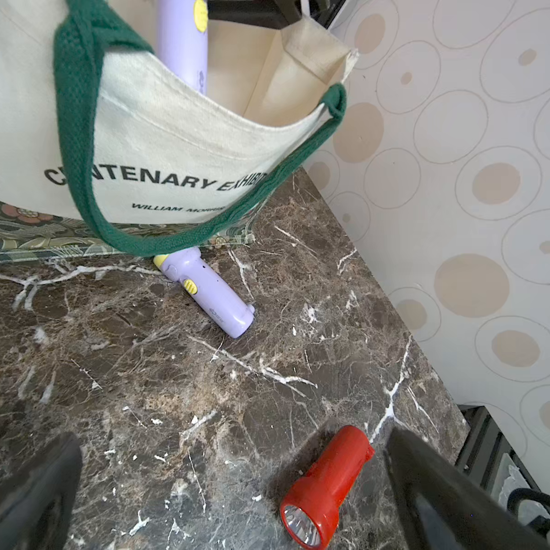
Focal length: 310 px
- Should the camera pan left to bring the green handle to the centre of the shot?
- Yes.
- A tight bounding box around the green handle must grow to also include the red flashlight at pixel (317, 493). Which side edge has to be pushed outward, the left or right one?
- Right.
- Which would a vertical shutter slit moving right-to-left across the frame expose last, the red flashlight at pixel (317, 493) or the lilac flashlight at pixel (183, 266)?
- The lilac flashlight.
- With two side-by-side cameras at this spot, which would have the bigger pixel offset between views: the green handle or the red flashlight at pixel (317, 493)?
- The green handle.
